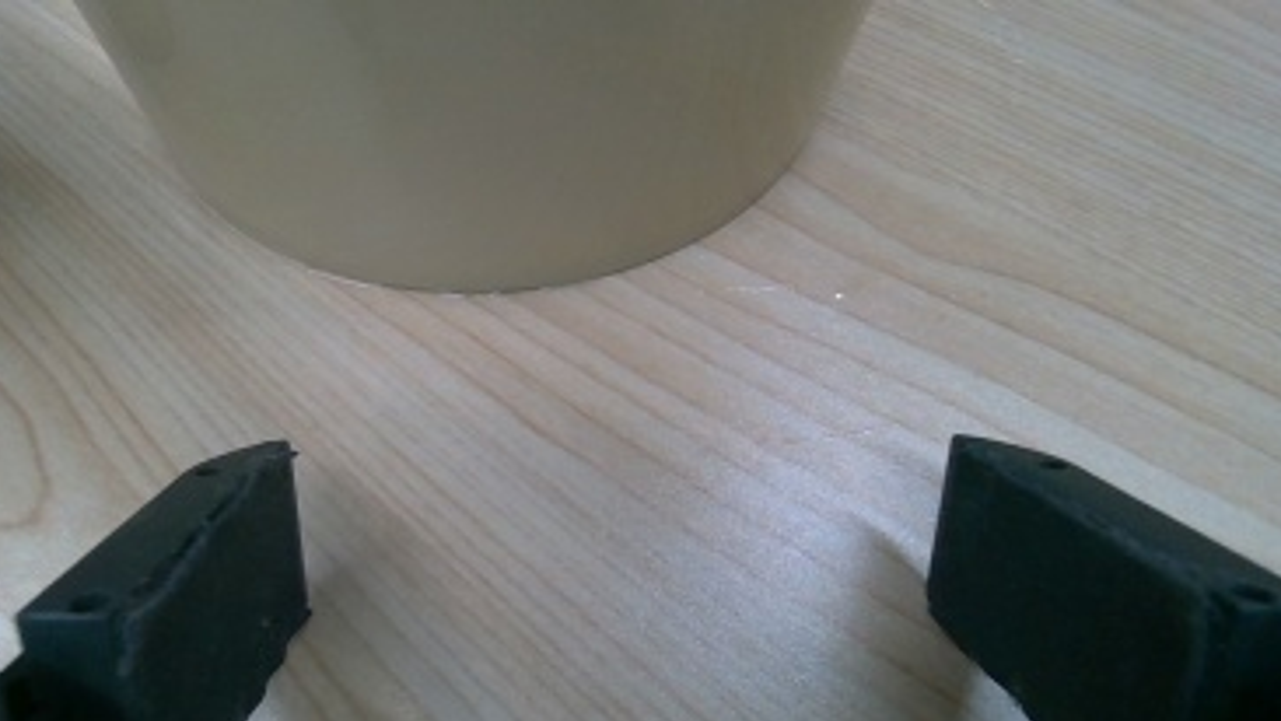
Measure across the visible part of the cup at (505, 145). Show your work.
Real size ~ 10.3 cm
Endpoints: (169, 145), (799, 145)
Apparent size = 799 - 169 = 630 px
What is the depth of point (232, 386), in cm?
11.5
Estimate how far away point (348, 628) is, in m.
0.098
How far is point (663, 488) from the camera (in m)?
0.107
